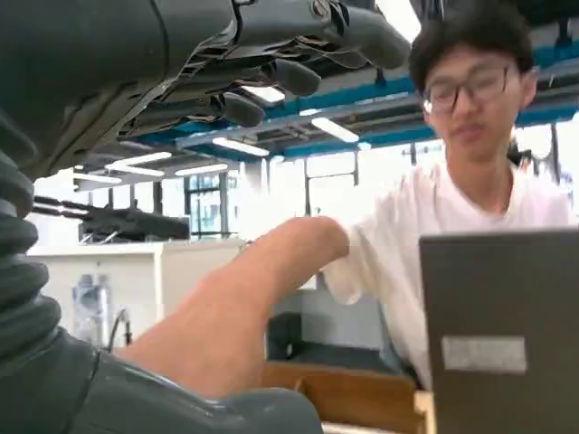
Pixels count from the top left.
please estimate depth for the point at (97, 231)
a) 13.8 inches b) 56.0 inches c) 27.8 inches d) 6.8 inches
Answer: c)
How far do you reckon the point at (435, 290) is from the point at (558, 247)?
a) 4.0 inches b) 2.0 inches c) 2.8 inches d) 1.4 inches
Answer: a)
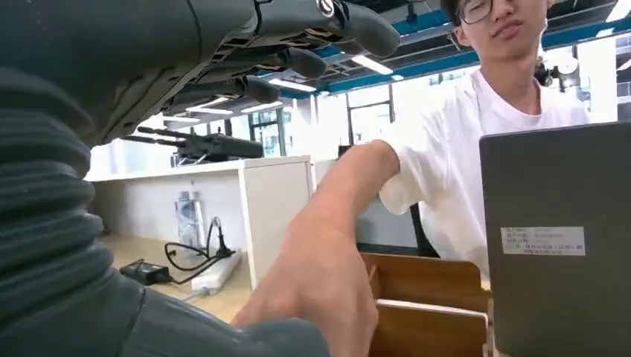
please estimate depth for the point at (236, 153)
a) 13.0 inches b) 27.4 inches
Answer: b)
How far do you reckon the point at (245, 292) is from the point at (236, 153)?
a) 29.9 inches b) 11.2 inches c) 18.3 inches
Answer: b)
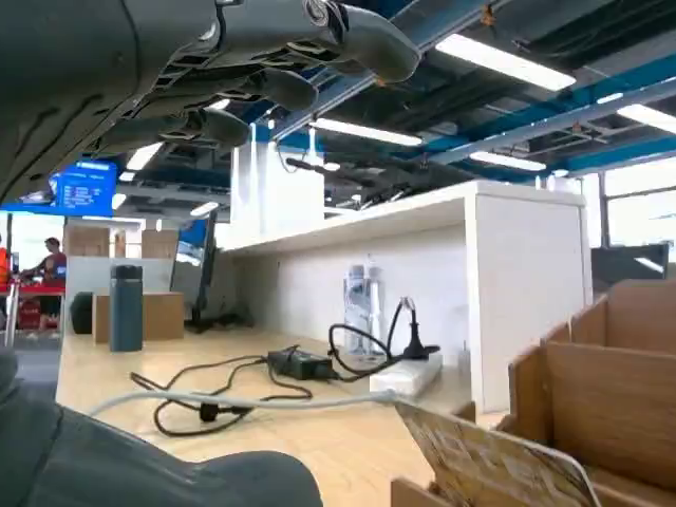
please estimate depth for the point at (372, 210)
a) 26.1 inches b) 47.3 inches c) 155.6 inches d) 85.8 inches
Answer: a)
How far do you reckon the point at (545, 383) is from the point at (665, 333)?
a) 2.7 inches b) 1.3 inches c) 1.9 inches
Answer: a)
